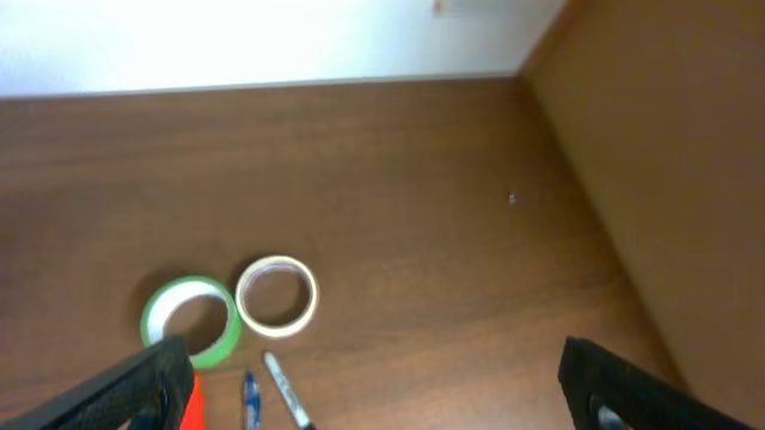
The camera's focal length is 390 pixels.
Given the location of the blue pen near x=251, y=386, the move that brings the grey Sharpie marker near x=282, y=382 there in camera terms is 3 cm to the left, 0 cm down and 0 cm back.
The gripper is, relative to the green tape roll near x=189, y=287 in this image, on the right.
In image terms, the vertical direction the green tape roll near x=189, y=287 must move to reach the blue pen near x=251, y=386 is down.
